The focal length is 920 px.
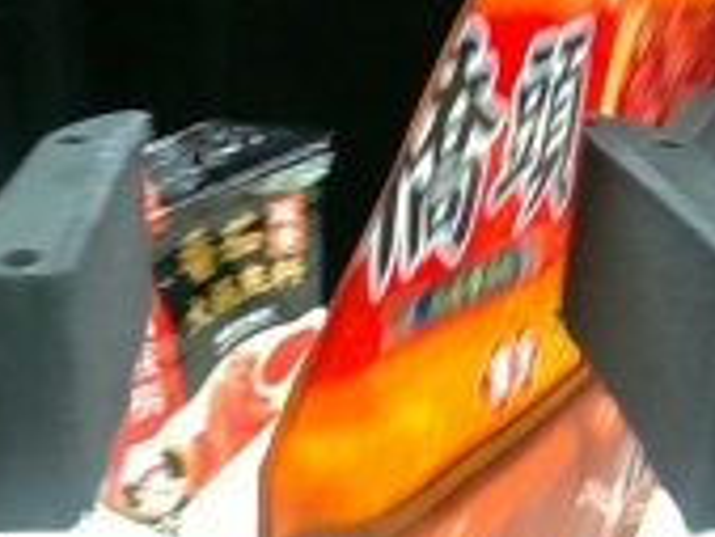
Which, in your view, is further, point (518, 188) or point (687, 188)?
point (518, 188)

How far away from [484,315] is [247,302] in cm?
31.0

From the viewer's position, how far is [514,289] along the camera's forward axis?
0.516ft

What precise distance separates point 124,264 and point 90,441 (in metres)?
0.021

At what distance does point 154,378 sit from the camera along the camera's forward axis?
1.339 feet

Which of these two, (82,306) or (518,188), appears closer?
(82,306)

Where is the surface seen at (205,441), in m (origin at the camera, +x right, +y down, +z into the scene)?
(-0.073, 0.082, 0.439)

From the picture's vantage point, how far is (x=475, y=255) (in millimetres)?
147

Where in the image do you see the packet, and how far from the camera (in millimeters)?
(488,276), 151 millimeters

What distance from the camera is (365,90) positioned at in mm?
1345

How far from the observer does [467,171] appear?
0.454ft

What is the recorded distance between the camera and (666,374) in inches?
3.59

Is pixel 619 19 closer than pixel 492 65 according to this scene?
No

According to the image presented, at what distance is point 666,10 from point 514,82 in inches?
2.27

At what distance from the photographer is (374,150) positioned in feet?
4.496

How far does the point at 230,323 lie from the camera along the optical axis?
44.7 cm

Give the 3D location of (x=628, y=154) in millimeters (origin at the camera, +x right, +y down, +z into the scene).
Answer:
(29, -12, 101)
